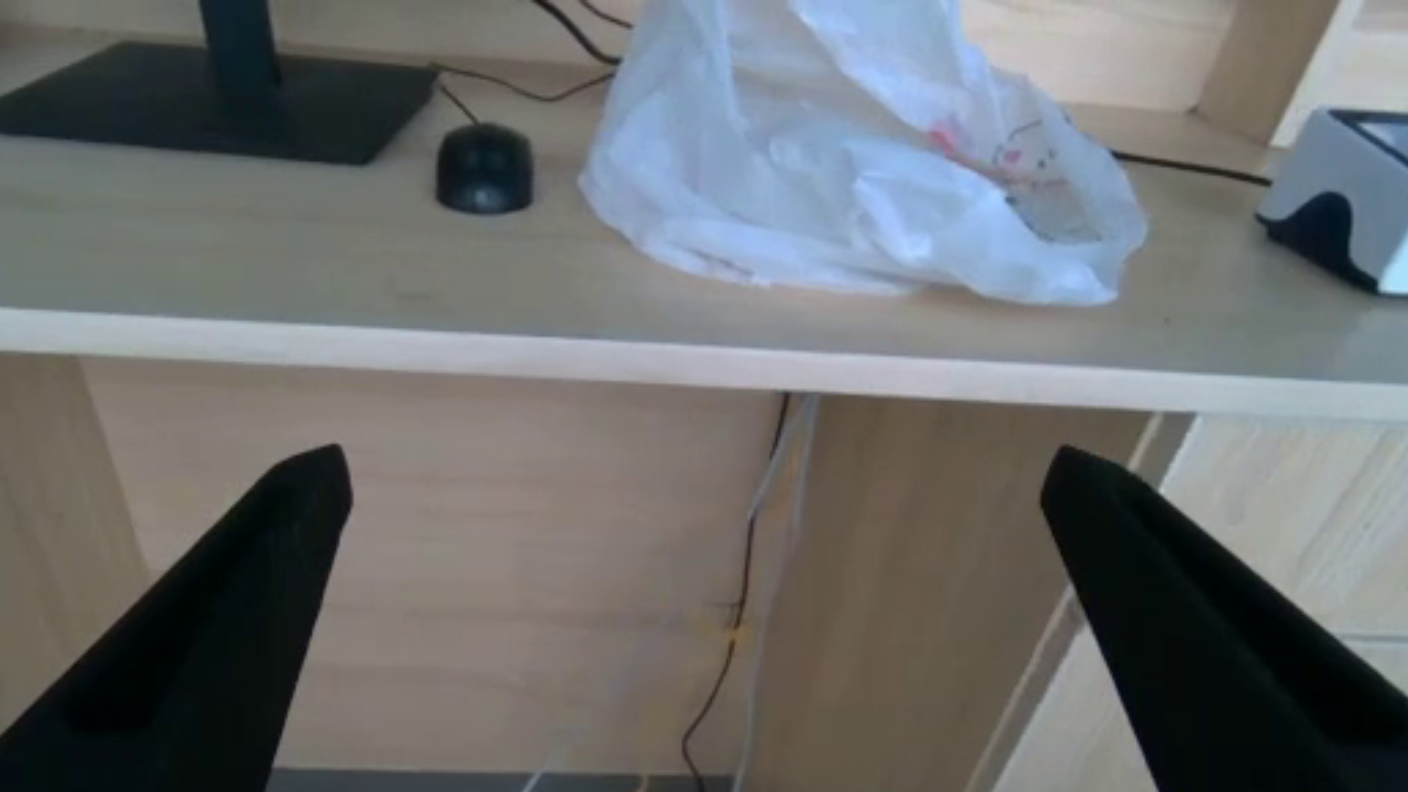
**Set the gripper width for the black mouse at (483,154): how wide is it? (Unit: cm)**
Something like 4.9 centimetres.

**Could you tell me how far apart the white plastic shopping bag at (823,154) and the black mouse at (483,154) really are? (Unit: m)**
0.185 metres

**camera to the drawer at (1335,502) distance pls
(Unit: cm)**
Its depth is about 41.7 centimetres.

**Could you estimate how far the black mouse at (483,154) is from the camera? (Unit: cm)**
I'd estimate 45.6 centimetres.

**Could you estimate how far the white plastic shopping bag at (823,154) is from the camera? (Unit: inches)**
Estimated at 14.1 inches.

